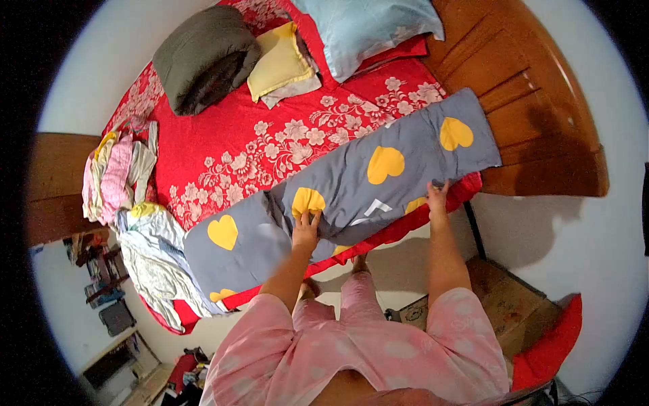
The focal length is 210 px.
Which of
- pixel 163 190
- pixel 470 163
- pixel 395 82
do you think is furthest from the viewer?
pixel 163 190

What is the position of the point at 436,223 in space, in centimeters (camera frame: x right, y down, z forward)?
(25.1, 3.7, 51.8)

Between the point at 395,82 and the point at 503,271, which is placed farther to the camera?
the point at 503,271

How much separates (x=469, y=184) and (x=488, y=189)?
13.2 cm

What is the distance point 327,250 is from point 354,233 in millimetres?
117

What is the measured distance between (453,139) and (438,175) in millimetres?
147

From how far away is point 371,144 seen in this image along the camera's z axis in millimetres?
650

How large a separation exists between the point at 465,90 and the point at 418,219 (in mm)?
508

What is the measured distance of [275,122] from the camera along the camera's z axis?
29.64 inches

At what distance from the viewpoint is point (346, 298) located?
75.4cm

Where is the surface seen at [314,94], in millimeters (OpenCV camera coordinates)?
(-111, -449, 717)

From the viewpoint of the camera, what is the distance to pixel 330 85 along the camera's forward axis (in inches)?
27.47

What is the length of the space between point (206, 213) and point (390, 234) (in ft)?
2.699

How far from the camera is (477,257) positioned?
1096 mm

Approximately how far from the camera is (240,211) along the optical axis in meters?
0.647

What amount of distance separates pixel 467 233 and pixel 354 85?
1.283 meters

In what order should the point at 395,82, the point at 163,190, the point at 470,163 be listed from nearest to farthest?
the point at 470,163, the point at 395,82, the point at 163,190

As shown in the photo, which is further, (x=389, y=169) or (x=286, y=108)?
(x=286, y=108)

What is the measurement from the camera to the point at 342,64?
58.5cm

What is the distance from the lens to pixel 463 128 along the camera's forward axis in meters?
0.590

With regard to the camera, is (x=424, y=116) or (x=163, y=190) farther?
(x=163, y=190)

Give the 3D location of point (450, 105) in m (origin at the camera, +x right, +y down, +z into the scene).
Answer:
(0.369, -0.360, 0.582)

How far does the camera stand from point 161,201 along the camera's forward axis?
82.8cm
